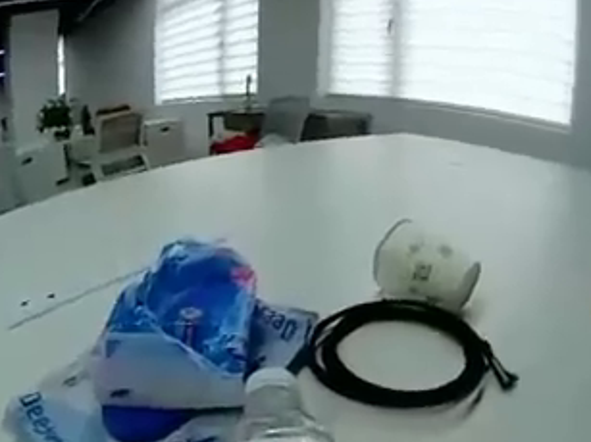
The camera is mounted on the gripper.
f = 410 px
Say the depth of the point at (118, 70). 447 cm
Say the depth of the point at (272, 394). 19 cm
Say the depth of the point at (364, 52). 255 cm
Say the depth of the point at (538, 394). 24 cm
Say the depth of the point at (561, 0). 164 cm
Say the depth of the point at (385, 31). 241 cm
